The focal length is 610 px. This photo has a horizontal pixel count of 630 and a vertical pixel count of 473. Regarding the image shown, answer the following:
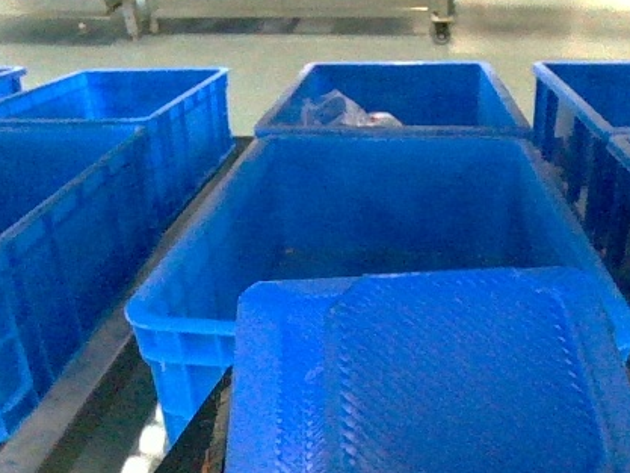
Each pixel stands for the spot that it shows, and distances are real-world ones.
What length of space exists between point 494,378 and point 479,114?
43.03 inches

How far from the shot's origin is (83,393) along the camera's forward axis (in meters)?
0.54

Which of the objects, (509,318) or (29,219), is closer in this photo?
(509,318)

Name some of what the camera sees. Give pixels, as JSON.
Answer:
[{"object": "empty blue bin", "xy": [364, 198]}]

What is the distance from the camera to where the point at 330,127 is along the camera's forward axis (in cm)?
77.0

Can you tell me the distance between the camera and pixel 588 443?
60 mm

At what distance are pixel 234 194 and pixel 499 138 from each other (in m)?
0.32

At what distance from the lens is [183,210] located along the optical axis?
97.9cm

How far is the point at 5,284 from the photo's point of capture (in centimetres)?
50.3

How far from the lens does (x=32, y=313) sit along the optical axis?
539 mm

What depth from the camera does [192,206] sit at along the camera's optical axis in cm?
98.5

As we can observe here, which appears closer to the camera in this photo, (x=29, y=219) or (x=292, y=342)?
(x=292, y=342)

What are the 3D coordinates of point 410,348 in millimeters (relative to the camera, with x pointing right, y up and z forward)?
(10, -12, 64)

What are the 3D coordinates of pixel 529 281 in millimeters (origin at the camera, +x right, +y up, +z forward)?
(25, -5, 70)

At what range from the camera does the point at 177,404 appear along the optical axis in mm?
420

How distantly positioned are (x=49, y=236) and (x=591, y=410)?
57.9 cm

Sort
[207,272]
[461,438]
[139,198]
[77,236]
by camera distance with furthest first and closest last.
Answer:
[139,198] → [77,236] → [207,272] → [461,438]

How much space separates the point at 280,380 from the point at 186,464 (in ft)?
0.05
